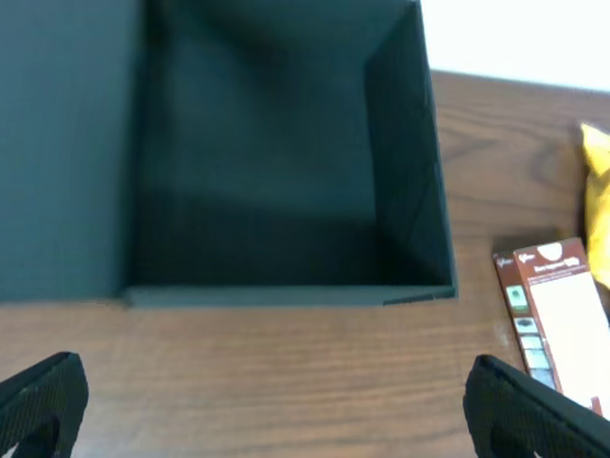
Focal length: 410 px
Compared with the surface at column 43, row 186, the surface at column 336, row 209 is farther from the lens by 0.138 metres.
The depth of the surface at column 557, row 437 is 0.069 metres.
By my estimate, the surface at column 378, row 152 is 0.326 metres from the camera.
